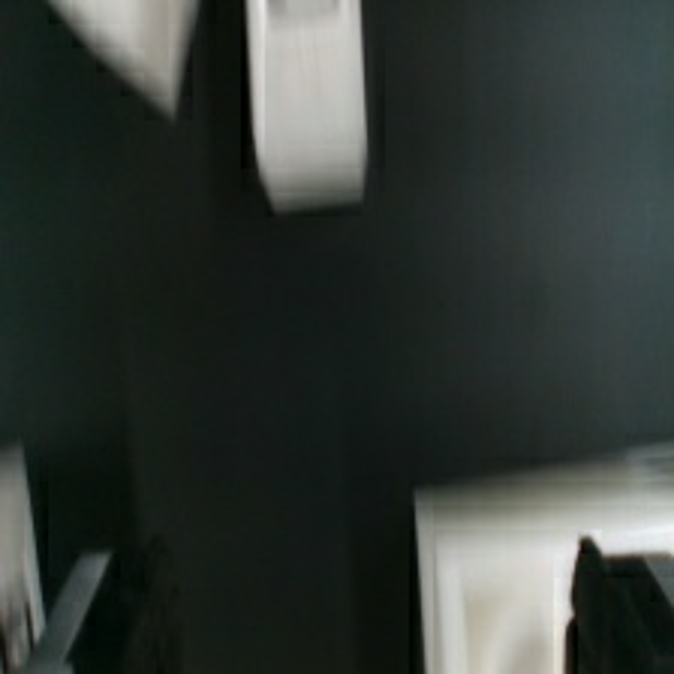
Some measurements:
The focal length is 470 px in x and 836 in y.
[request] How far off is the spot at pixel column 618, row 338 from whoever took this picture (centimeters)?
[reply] 15.4 cm
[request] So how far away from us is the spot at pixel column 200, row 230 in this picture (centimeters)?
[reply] 15.5 cm
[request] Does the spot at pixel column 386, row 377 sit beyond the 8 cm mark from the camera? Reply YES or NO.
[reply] YES
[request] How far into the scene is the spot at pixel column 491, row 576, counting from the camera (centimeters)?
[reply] 15.4 cm
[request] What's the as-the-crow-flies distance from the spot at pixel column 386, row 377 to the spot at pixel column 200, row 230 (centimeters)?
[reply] 6.7 cm
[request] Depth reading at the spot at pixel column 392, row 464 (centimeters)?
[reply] 15.4 cm
